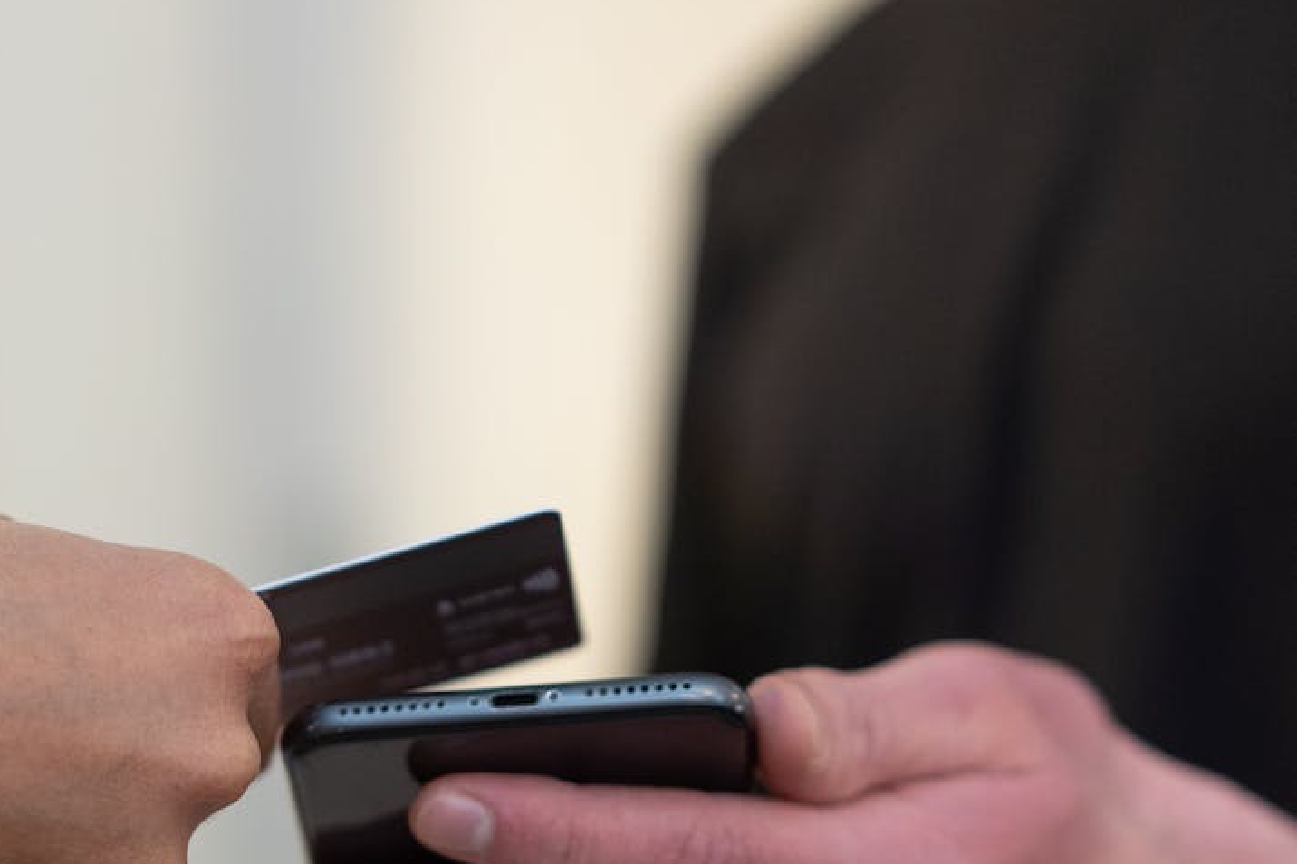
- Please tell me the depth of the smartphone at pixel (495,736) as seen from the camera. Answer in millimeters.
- 508 mm.
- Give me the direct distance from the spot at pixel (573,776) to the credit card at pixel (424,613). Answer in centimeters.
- 4 cm.
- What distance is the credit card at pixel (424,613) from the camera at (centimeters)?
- 51 cm.
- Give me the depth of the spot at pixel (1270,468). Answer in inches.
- 30 in.
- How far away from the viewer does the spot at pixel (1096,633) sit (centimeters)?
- 80 cm.
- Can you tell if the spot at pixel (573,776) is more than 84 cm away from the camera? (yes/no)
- No.
